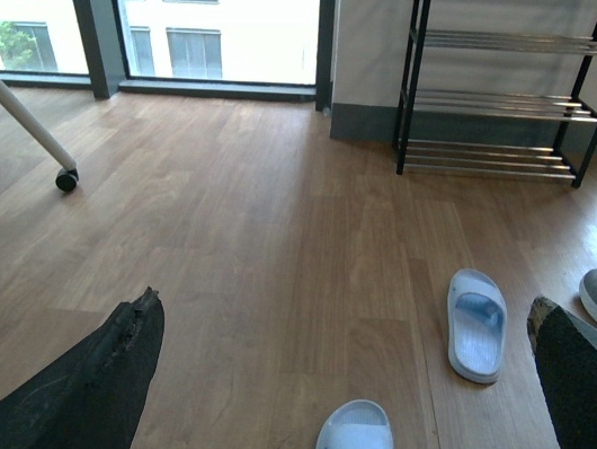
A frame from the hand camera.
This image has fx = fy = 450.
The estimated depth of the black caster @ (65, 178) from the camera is 115 centimeters.
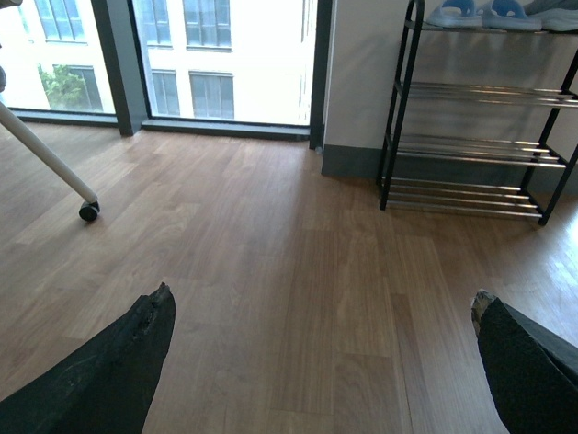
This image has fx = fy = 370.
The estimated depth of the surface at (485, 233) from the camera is 103 centimeters.
